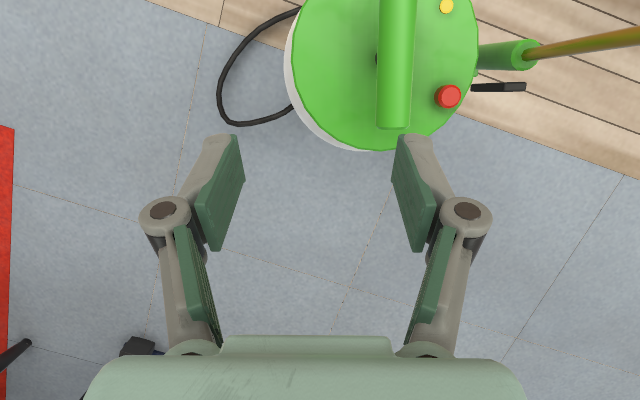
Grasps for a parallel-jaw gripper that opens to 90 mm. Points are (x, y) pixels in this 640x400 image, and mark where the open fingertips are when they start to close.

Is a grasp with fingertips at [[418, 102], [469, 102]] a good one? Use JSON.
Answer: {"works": true}

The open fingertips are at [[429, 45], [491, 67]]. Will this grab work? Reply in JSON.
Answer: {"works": false, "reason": "misses"}

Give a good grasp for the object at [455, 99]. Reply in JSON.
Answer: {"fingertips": [[440, 121], [448, 70]]}

